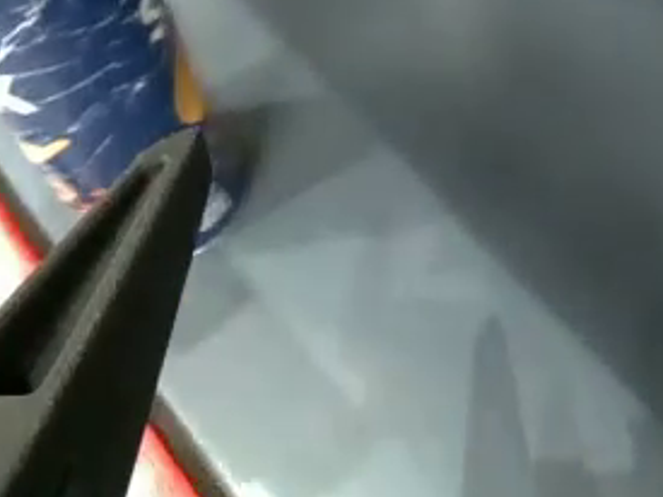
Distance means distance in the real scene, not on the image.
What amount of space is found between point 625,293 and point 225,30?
226 millimetres

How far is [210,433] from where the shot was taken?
1.018 feet

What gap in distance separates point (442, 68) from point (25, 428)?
0.317m

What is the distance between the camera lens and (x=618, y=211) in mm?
330

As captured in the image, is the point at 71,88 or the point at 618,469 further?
the point at 618,469

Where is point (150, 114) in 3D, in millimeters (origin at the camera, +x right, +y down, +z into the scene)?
(-54, -42, 250)

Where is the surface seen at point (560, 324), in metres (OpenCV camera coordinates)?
(0.094, 0.031, 0.313)

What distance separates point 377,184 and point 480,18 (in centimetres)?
10.5

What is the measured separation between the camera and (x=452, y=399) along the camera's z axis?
306mm

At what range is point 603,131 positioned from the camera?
0.344 meters

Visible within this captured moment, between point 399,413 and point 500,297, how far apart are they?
0.203ft

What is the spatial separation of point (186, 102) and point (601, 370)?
0.186 meters

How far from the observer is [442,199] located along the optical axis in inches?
13.42

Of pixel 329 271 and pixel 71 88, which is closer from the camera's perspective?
pixel 71 88

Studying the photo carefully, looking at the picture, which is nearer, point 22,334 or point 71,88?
point 22,334

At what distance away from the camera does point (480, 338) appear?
0.315 meters

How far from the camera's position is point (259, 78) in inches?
14.80

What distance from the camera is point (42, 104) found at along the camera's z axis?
0.744 feet

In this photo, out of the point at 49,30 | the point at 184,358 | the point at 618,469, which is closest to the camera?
the point at 49,30

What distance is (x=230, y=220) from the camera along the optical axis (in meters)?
0.346

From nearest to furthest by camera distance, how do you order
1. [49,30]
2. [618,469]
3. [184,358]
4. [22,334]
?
[22,334]
[49,30]
[618,469]
[184,358]

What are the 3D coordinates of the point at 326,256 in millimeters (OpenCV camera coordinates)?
(-1, 3, 335)

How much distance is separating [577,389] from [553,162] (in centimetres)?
10.2
